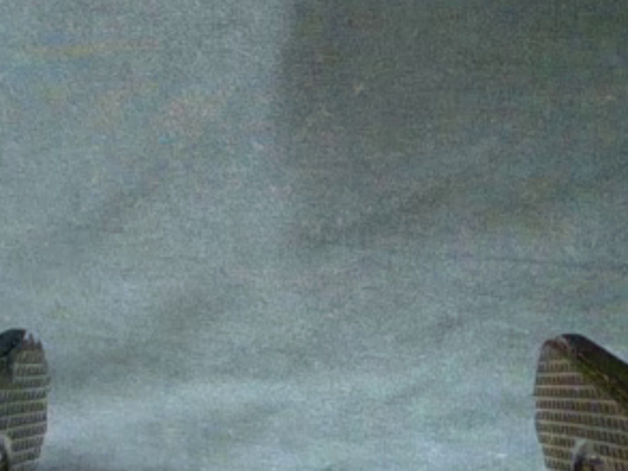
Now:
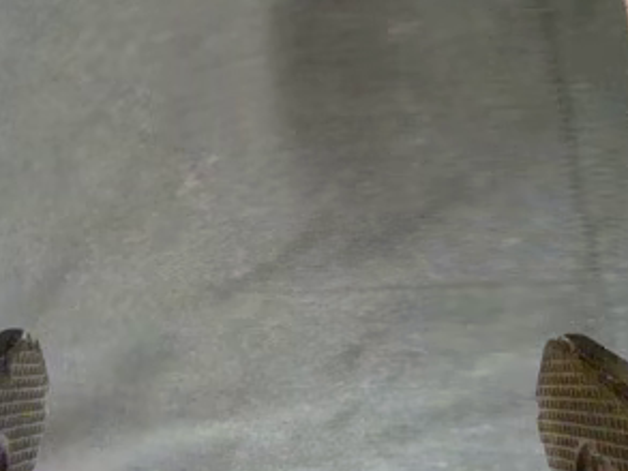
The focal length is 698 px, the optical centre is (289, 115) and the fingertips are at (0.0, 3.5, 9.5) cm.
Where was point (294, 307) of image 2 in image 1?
[397, 268]
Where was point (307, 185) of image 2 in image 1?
[459, 132]
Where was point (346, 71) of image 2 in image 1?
[549, 7]
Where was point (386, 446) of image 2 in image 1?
[446, 430]
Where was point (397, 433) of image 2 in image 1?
[463, 417]
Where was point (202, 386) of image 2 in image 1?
[260, 342]
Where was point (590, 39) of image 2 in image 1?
out of view
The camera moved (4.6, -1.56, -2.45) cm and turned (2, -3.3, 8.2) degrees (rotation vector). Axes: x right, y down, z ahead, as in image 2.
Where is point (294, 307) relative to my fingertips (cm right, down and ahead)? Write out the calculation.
In image 1: (397, 268)
Lens distortion: small
Corrected for the turn = (397, 268) rotated by (-2, 3.3, -8.2) degrees = (462, 275)
Parallax in x = 462 − 294 = 168 px
Pixels from centre = 462 − 289 = 173 px
Depth = (focal length × move right − pixels from centre × move ahead) ÷ parallax = (698 × 4.6 − 173 × (-2.45)) ÷ 168 = (3210.8 − (-423.85)) ÷ 168 = 3634.65 ÷ 168 = 21.6 cm
Right of the camera = (x − centre x) × depth ÷ focal length = (294 − 289) × 21.6 ÷ 698 = 0.2 cm
Down from the camera = (y − centre y) × depth ÷ focal length = (307 − 115) × 21.6 ÷ 698 = 5.9 cm
Offset = (right, down, depth) − fingertips = (0.2, 5.9, 21.6) − (0.0, 3.5, 9.5) = (0.2, 2.4, 12.1) cm
If I closed now, would that point be between the fingertips? no
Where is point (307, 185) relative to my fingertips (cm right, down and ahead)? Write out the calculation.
In image 1: (459, 132)
Lens distortion: small
Corrected for the turn = (459, 132) rotated by (-2, 3.3, -8.2) degrees = (505, 129)
Parallax in x = 505 − 307 = 198 px
Pixels from centre = 505 − 289 = 216 px
Depth = (focal length × move right − pixels from centre × move ahead) ÷ parallax = (698 × 4.6 − 216 × (-2.45)) ÷ 198 = (3210.8 − (-529.2)) ÷ 198 = 3740 ÷ 198 = 18.9 cm
Right of the camera = (x − centre x) × depth ÷ focal length = (307 − 289) × 18.9 ÷ 698 = 0.5 cm
Down from the camera = (y − centre y) × depth ÷ focal length = (185 − 115) × 18.9 ÷ 698 = 1.9 cm
Offset = (right, down, depth) − fingertips = (0.5, 1.9, 18.9) − (0.0, 3.5, 9.5) = (0.5, -1.6, 9.4) cm
If I closed now, would that point be between the fingertips? no
